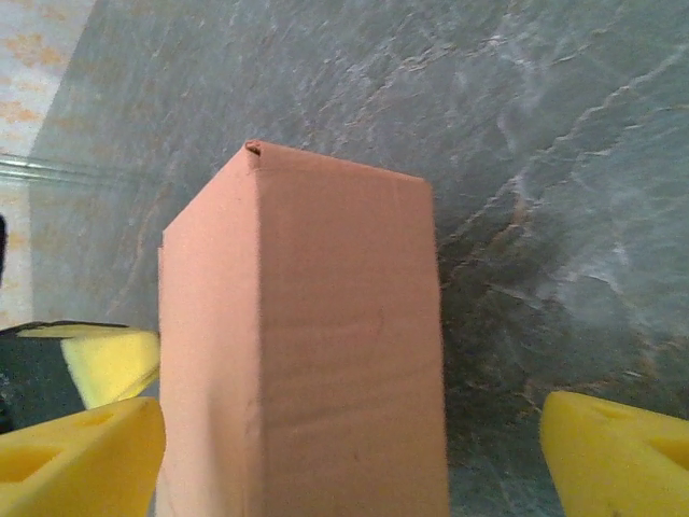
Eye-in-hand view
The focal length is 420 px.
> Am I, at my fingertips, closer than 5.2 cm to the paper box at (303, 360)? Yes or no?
yes
